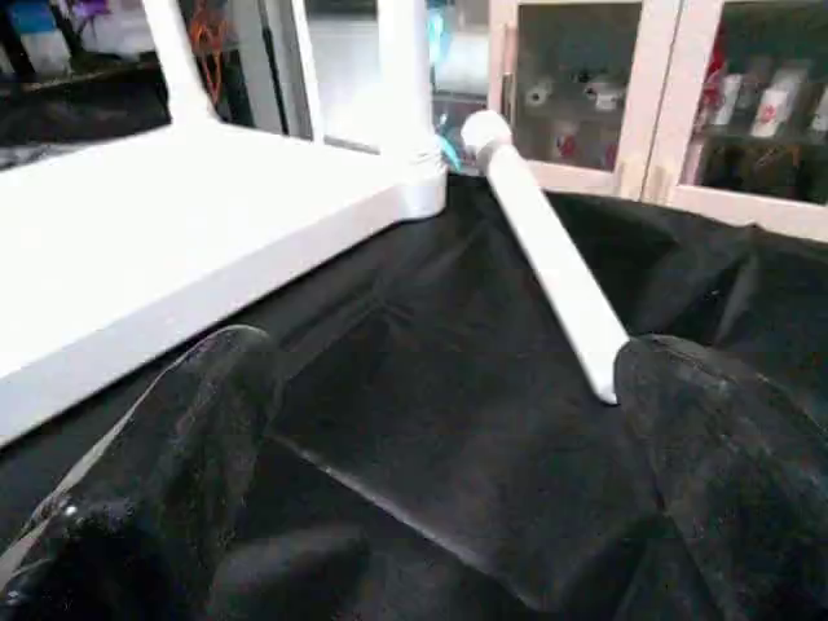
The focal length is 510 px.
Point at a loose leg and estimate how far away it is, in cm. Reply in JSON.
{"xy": [549, 264], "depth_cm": 32.1}
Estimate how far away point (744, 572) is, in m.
0.067
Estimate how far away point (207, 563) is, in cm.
7.2
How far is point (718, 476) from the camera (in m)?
0.070
